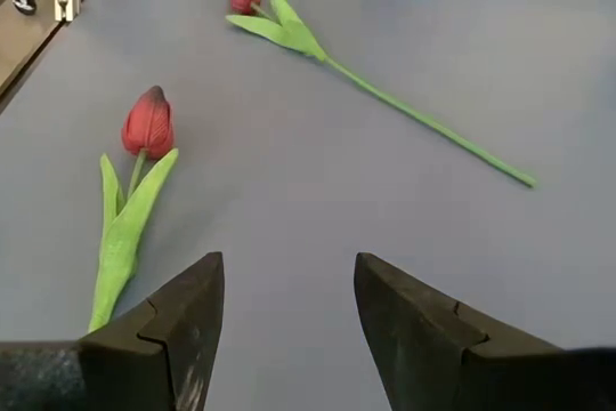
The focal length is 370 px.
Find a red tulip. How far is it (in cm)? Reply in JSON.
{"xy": [148, 136], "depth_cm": 23.8}
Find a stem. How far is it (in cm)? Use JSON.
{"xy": [383, 96], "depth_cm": 29.6}
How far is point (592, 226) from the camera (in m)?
0.216
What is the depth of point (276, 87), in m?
0.311
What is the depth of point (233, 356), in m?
0.176
